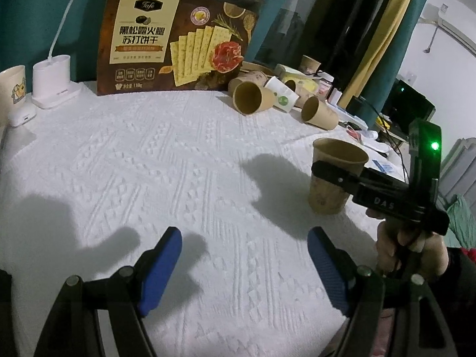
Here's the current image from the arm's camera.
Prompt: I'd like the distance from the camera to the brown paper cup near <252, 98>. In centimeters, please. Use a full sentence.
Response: The distance from the camera to the brown paper cup near <252, 98> is 41.3 centimeters.

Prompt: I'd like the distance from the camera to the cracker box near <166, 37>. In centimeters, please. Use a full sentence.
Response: The distance from the camera to the cracker box near <166, 37> is 29.7 centimeters.

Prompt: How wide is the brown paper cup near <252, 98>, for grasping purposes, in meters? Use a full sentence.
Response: A grasp on the brown paper cup near <252, 98> requires a jaw opening of about 0.084 meters.

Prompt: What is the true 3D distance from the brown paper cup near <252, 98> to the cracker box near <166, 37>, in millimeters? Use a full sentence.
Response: The real-world distance between the brown paper cup near <252, 98> and the cracker box near <166, 37> is approximately 222 millimeters.

